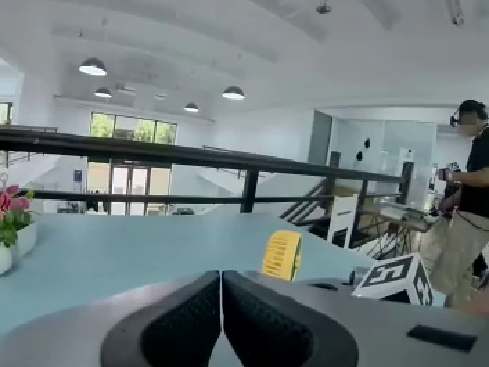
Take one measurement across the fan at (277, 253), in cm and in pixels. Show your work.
Real size ≈ 4.5 cm
Opposite edges: (265, 251), (301, 257)
Apparent size = √((301 − 265)² + (257 − 251)²) = 36 px
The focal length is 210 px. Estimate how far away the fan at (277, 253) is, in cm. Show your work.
Depth = focal length × real size ÷ apparent size = 210 × 4.5 ÷ 36 = 26.2 cm
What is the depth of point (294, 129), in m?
4.95
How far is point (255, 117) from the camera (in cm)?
582.3
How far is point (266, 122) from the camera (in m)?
5.56
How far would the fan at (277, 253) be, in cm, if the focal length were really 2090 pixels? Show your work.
Depth = focal length × real size ÷ apparent size = 2090 × 4.5 ÷ 36 = 261.2 cm
